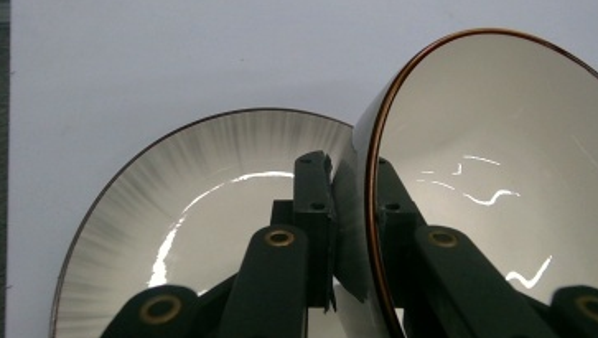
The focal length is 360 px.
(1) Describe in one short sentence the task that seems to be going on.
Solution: A gripper is holding a white bowl or cup by its rim, moving it onto or off a plate.
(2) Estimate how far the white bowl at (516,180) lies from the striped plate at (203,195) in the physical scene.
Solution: Close to 13.9 cm.
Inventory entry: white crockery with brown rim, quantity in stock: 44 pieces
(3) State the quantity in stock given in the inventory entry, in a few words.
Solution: 44 pieces
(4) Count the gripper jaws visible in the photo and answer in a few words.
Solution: Two jaws
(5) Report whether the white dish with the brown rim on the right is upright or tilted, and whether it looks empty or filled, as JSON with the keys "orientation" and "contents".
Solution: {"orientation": "tilted", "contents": "empty"}
